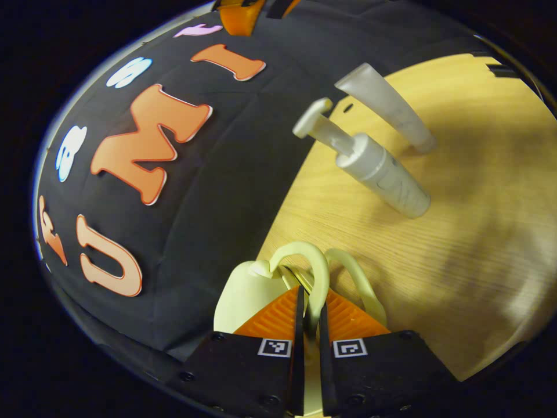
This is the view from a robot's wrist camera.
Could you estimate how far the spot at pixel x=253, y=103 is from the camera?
0.562 meters
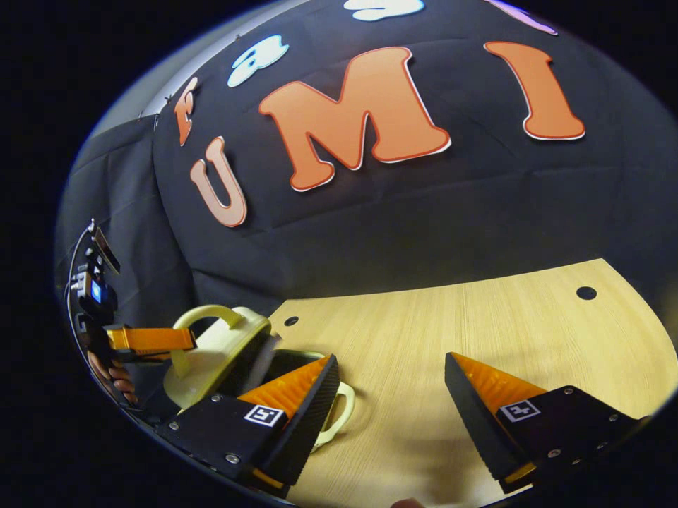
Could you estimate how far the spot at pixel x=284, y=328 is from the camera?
0.670 meters
